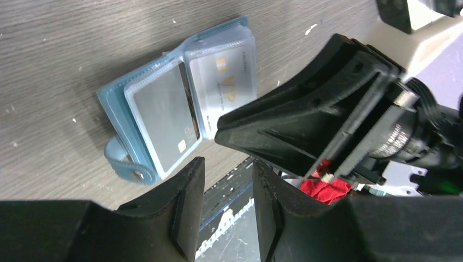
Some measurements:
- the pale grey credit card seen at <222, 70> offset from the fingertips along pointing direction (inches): 4
